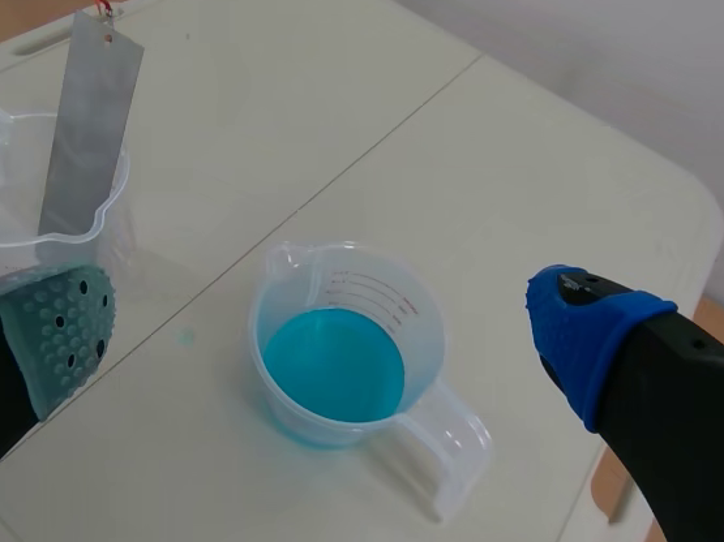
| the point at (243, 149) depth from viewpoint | 38.8 cm |
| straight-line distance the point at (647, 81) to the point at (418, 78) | 28.9 cm |
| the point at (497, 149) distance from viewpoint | 43.0 cm |
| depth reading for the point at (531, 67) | 63.1 cm |
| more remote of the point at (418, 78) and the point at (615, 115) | The point at (615, 115) |
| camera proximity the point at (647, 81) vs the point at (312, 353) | The point at (312, 353) |
